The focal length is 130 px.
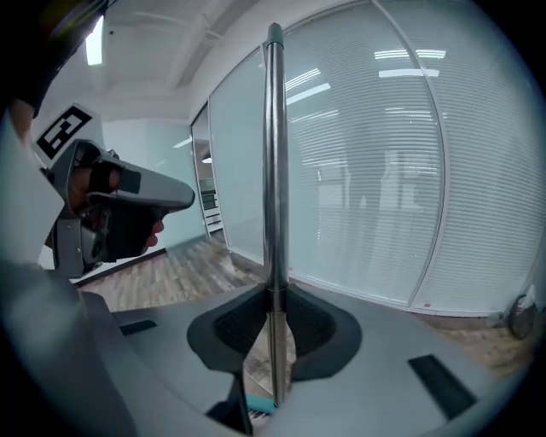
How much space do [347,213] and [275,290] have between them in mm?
764

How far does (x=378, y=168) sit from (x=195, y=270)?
1.888 m

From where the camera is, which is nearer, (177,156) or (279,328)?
(279,328)

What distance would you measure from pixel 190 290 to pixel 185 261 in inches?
27.56

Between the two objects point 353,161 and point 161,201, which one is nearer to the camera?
point 161,201

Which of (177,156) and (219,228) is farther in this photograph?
(219,228)

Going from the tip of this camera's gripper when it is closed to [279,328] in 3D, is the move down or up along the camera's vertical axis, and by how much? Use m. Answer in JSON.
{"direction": "down", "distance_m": 0.047}

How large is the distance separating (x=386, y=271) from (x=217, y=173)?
75.36 inches

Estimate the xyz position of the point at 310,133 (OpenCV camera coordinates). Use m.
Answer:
(0.217, -0.553, 0.719)

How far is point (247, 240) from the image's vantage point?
144.1 cm

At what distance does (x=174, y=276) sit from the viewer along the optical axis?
118.3 cm

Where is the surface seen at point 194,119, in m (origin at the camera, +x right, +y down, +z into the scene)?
(-1.443, -1.762, 1.699)

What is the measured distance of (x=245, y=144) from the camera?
107.5 cm

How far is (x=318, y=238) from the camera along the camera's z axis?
888 millimetres

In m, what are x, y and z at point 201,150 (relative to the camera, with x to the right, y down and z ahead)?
(-1.412, -1.319, 2.076)

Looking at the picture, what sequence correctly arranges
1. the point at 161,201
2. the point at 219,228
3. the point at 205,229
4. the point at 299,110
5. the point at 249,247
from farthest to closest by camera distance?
1. the point at 219,228
2. the point at 205,229
3. the point at 249,247
4. the point at 299,110
5. the point at 161,201

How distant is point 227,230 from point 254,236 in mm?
568

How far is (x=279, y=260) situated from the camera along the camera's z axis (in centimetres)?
9.7

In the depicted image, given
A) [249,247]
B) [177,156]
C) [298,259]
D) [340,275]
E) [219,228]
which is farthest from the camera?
[219,228]

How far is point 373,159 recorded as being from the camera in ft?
1.803

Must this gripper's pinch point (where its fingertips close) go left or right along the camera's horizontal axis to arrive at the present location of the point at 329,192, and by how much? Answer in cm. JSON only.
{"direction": "right", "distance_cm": 33.9}

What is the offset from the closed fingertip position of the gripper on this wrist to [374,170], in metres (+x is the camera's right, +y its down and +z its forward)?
(0.531, -0.317, 0.455)

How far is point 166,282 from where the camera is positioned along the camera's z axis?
108.4 cm

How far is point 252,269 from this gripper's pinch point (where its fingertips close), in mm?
1341

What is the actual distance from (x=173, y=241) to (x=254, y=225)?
172.7cm

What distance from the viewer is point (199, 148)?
2030 mm

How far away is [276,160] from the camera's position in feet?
0.312
